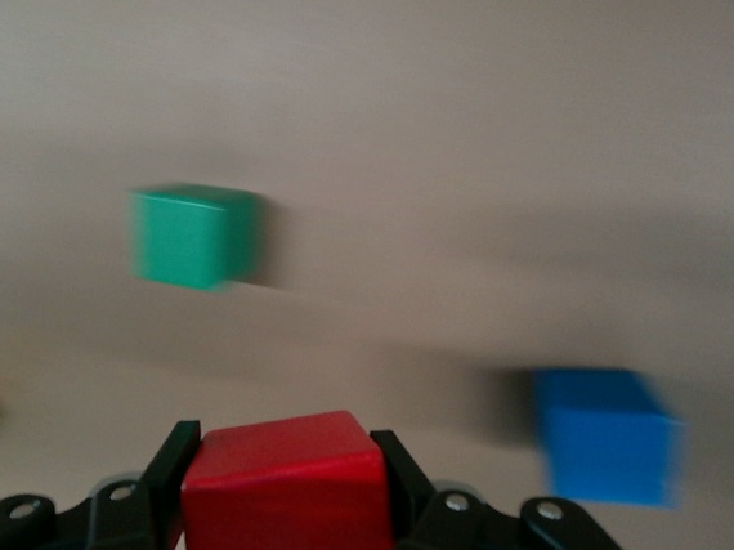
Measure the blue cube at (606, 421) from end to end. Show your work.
Real size ≈ 6.5 cm
Edge pixels: (606, 369), (606, 502)
Apparent size = 502 − 369 = 133 px
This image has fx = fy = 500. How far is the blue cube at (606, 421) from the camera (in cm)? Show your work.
Distance = focal length × real size ÷ apparent size = 500 × 6.5 ÷ 133 = 24.4 cm
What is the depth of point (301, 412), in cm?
32.2
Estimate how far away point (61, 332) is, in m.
0.360
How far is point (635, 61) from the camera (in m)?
0.227
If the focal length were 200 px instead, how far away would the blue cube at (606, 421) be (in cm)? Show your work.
Distance = focal length × real size ÷ apparent size = 200 × 6.5 ÷ 133 = 9.8 cm
